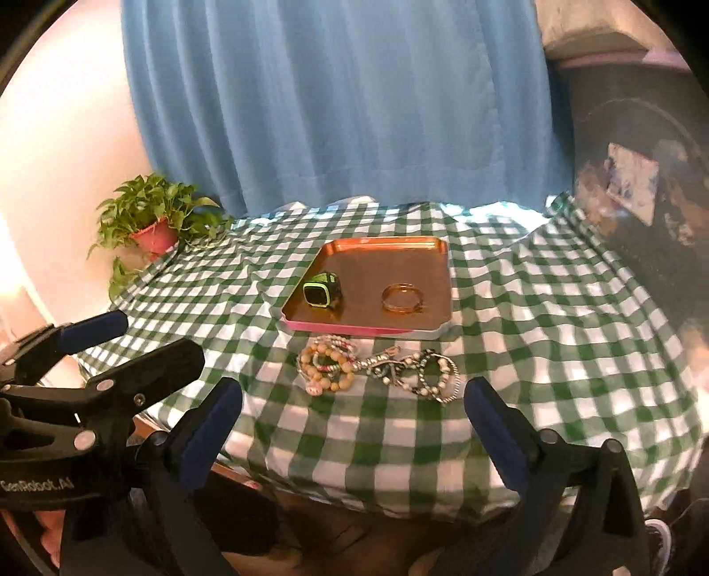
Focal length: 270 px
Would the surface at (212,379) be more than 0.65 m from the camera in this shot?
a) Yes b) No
b)
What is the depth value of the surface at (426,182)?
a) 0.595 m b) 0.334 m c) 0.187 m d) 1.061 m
a)
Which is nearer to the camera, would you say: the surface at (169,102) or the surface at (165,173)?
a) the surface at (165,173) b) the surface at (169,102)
b)
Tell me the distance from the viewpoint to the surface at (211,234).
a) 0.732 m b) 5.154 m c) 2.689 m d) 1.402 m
a)
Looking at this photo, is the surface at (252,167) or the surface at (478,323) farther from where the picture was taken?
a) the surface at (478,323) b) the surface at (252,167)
b)
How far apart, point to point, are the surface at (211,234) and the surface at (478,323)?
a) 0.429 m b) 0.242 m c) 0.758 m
c)
